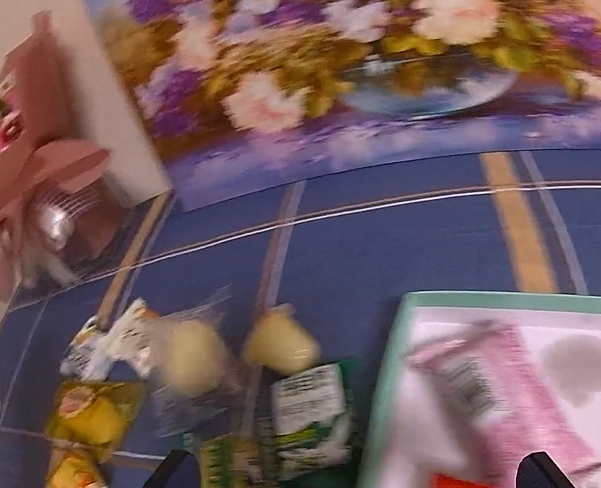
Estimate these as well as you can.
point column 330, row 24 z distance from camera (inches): 12
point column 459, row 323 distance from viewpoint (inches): 8
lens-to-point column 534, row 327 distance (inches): 8
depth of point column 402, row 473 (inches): 7
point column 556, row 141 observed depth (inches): 12
